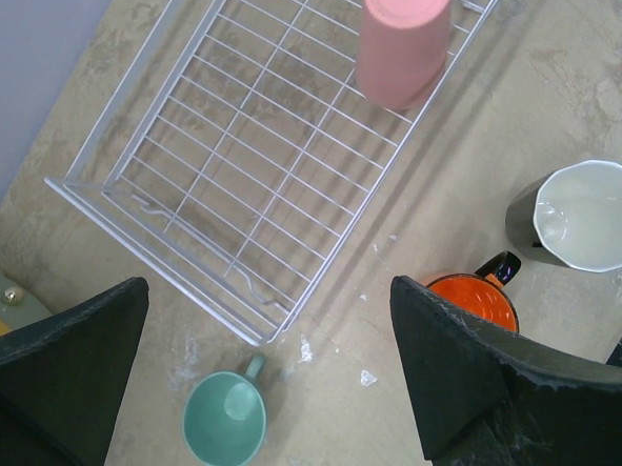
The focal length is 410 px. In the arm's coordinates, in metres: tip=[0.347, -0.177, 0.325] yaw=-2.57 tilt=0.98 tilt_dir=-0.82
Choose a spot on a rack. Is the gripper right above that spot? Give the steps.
Rack: pixel (244, 177)
Where the gripper would land: (349, 273)
Offset right in the picture: about -0.119 m
Offset up in the picture: about 0.111 m
Picture right, in the arm's axes = (cos(yaw), sin(yaw)) = (cos(-2.57), sin(-2.57)) = (-0.841, -0.541)
Picture up, in the arm's axes = (-sin(yaw), cos(yaw)) = (0.541, -0.841)
Move = offset right * picture right + offset up * picture up = -0.119 * (-0.841, -0.541) + 0.111 * (0.541, -0.841) = (0.160, -0.029) m
Target = tip + move = (0.347, -0.177) + (0.160, -0.029) = (0.507, -0.206) m
Distance to move = sqrt(0.160^2 + (-0.029)^2) = 0.163 m
Lined up (within 0.02 m)? 0.163 >= 0.02, so no
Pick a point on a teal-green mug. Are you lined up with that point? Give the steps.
Teal-green mug: pixel (225, 410)
Where the gripper would land: (349, 273)
Offset right in the picture: about -0.138 m
Offset up in the picture: about -0.153 m
Picture right, in the arm's axes = (cos(yaw), sin(yaw)) = (cos(-2.57), sin(-2.57)) = (-0.841, -0.541)
Picture up, in the arm's axes = (-sin(yaw), cos(yaw)) = (0.541, -0.841)
Move = offset right * picture right + offset up * picture up = -0.138 * (-0.841, -0.541) + (-0.153) * (0.541, -0.841) = (0.033, 0.203) m
Target = tip + move = (0.347, -0.177) + (0.033, 0.203) = (0.380, 0.026) m
Distance to move = sqrt(0.033^2 + 0.203^2) = 0.206 m
Lined up (within 0.02 m)? 0.206 >= 0.02, so no
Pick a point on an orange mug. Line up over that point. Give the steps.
Orange mug: pixel (478, 292)
Where the gripper would land: (349, 273)
Offset right in the picture: about 0.117 m
Offset up in the picture: about -0.014 m
Picture right, in the arm's axes = (cos(yaw), sin(yaw)) = (cos(-2.57), sin(-2.57)) = (-0.841, -0.541)
Picture up, in the arm's axes = (-sin(yaw), cos(yaw)) = (0.541, -0.841)
Move = offset right * picture right + offset up * picture up = 0.117 * (-0.841, -0.541) + (-0.014) * (0.541, -0.841) = (-0.106, -0.052) m
Target = tip + move = (0.347, -0.177) + (-0.106, -0.052) = (0.241, -0.229) m
Distance to move = sqrt((-0.106)^2 + (-0.052)^2) = 0.118 m
Already lined up (within 0.02 m)? 0.118 >= 0.02, so no
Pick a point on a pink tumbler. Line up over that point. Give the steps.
Pink tumbler: pixel (401, 61)
Where the gripper would land: (349, 273)
Offset right in the picture: about 0.057 m
Offset up in the picture: about 0.168 m
Picture right, in the arm's axes = (cos(yaw), sin(yaw)) = (cos(-2.57), sin(-2.57)) = (-0.841, -0.541)
Picture up, in the arm's axes = (-sin(yaw), cos(yaw)) = (0.541, -0.841)
Move = offset right * picture right + offset up * picture up = 0.057 * (-0.841, -0.541) + 0.168 * (0.541, -0.841) = (0.043, -0.172) m
Target = tip + move = (0.347, -0.177) + (0.043, -0.172) = (0.390, -0.349) m
Distance to move = sqrt(0.043^2 + (-0.172)^2) = 0.177 m
Already lined up (within 0.02 m)? 0.177 >= 0.02, so no
